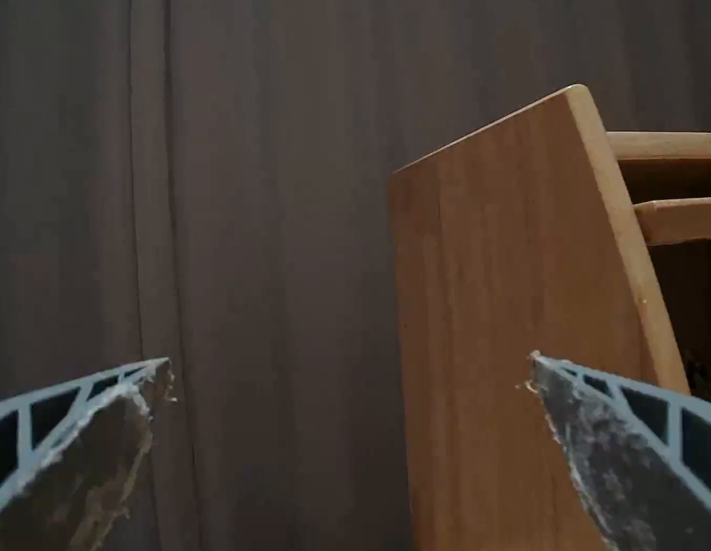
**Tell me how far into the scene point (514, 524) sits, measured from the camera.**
Approx. 29.4 cm.

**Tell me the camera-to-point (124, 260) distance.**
Approx. 92.1 cm.

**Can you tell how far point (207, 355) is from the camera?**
Approx. 95.1 cm.

